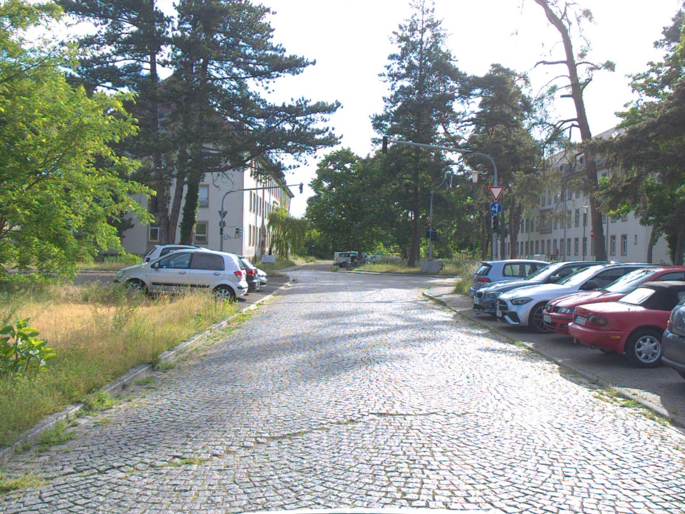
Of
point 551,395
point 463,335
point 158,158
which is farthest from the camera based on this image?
point 158,158

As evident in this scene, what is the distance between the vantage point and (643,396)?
8319 millimetres

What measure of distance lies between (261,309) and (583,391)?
42.7 feet

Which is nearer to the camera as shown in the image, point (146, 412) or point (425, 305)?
point (146, 412)

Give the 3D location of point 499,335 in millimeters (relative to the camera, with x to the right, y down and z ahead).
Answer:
(3385, 1613, 14907)

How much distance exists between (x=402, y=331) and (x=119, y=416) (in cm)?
821

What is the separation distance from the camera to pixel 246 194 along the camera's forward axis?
69842mm

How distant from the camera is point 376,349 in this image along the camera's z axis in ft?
37.1

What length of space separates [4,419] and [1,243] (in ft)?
44.6

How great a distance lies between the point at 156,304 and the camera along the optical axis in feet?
57.1

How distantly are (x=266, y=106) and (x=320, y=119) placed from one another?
3894 mm

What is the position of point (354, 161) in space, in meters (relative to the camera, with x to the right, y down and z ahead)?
(1.38, -10.23, 77.69)

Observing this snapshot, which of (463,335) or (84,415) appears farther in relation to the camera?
(463,335)

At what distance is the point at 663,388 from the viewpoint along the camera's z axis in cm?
900

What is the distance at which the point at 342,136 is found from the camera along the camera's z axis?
39.1m

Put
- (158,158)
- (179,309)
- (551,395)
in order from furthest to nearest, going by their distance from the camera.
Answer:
(158,158)
(179,309)
(551,395)

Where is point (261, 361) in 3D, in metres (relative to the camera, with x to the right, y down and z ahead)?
(-1.18, 1.45, 10.12)

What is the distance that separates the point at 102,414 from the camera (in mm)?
6802

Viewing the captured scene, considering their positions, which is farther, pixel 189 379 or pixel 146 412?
pixel 189 379

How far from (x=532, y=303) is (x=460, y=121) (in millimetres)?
52239

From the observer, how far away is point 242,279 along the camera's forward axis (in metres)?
19.7

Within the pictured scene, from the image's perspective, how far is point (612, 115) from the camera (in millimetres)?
46816

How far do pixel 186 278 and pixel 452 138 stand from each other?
42.3m
